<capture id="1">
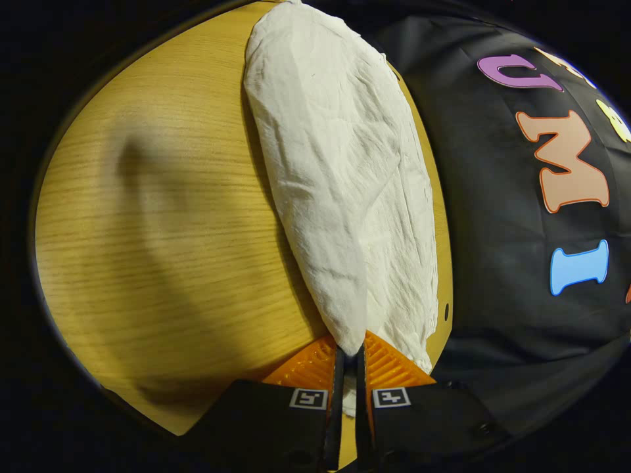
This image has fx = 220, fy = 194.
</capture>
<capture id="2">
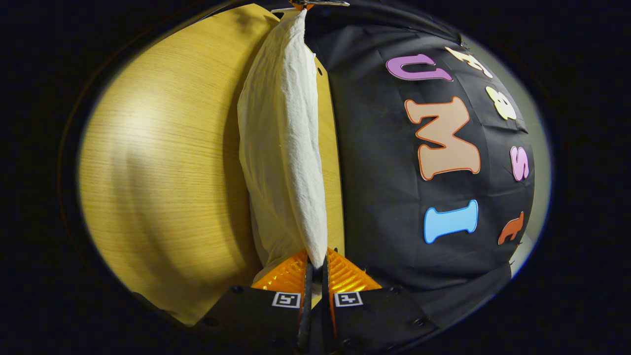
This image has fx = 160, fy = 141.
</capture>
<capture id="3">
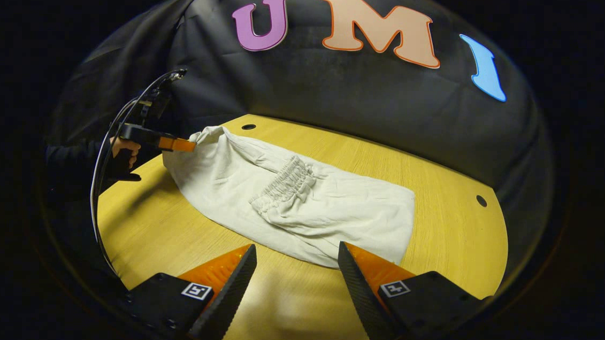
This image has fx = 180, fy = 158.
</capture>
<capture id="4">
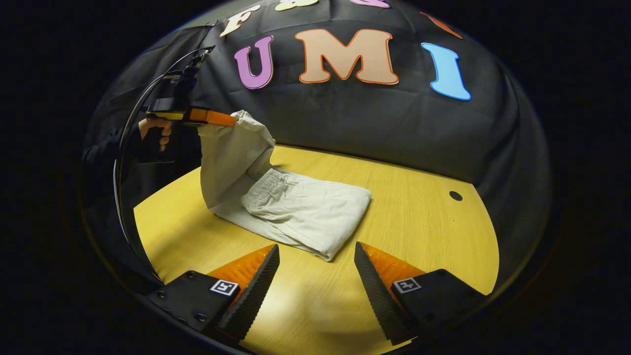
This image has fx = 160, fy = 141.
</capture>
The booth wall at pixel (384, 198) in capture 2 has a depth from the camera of 59.5 cm.
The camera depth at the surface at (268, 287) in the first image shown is 10.3 cm.
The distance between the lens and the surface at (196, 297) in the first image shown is 7.7 cm.
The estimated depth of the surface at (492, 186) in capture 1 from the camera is 47.1 cm.
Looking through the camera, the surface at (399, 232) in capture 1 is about 19.6 cm away.
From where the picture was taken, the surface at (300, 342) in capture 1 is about 10.9 cm away.
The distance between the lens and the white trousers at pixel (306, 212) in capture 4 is 32.4 cm.
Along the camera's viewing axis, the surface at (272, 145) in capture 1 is 10.1 cm out.
